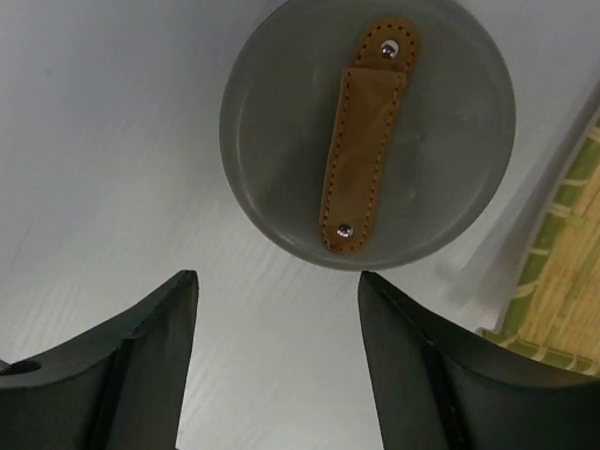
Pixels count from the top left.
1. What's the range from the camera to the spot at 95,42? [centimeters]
17.4 centimeters
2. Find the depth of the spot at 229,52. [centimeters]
17.3 centimeters
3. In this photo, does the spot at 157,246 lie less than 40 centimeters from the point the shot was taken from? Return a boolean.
true
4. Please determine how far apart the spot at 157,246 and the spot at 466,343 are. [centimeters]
15.3 centimeters
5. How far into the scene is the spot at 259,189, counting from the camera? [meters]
0.170 meters
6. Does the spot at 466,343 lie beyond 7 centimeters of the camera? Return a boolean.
true
